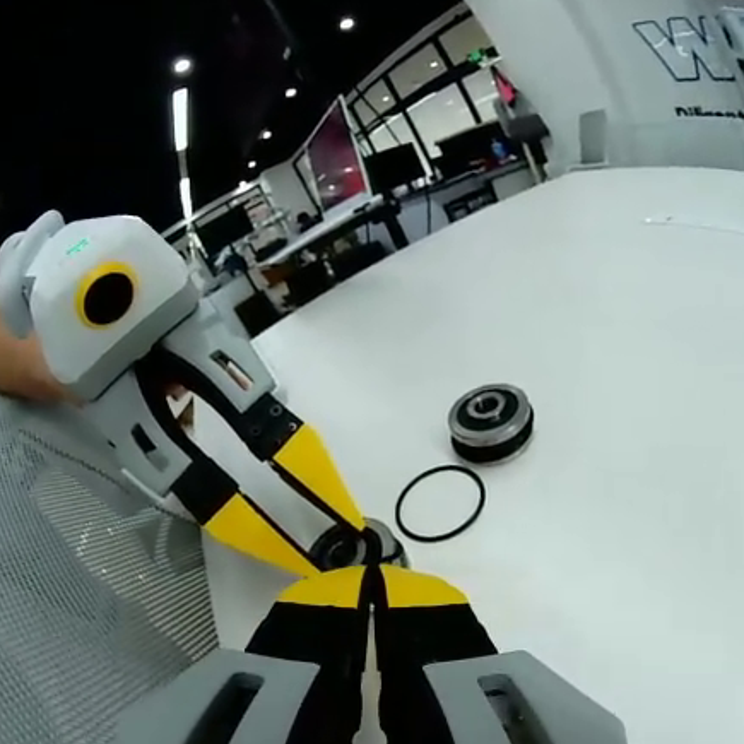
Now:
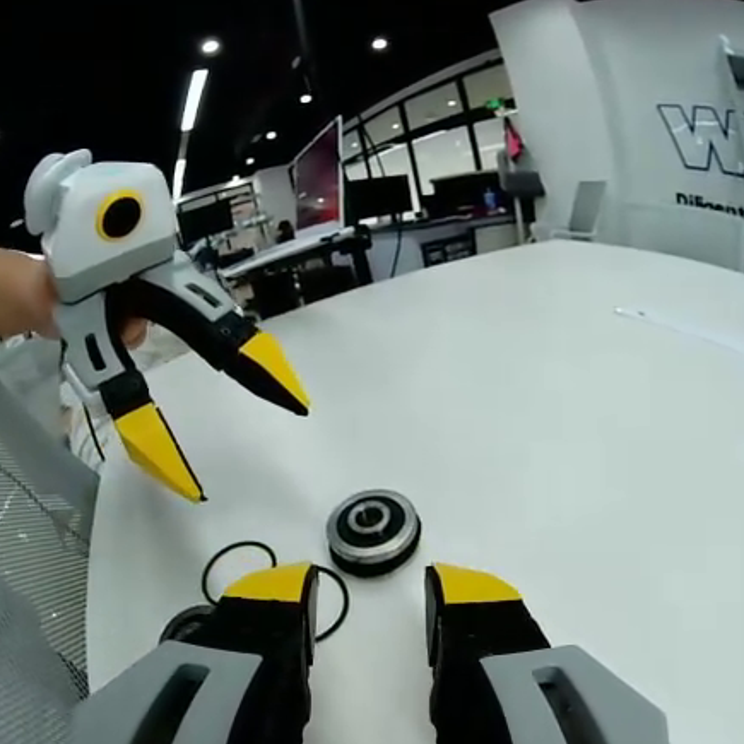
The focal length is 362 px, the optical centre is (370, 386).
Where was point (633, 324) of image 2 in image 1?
[663, 229]
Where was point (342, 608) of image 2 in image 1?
[480, 496]
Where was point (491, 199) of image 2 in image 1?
[499, 148]
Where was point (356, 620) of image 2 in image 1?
[491, 507]
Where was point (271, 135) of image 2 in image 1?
[266, 135]
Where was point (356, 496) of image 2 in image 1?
[470, 393]
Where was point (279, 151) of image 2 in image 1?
[278, 148]
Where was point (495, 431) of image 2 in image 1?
[566, 332]
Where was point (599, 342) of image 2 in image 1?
[636, 249]
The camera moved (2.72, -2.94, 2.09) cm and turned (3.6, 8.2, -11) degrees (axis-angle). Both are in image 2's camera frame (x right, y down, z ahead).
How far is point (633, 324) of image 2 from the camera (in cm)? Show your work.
Same point in image 1: (663, 229)
Lens distortion: too large to triangulate
Depth ≈ 33.8 cm
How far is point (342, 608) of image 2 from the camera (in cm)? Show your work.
Same point in image 1: (480, 496)
Lens distortion: too large to triangulate
Depth ≈ 13.4 cm
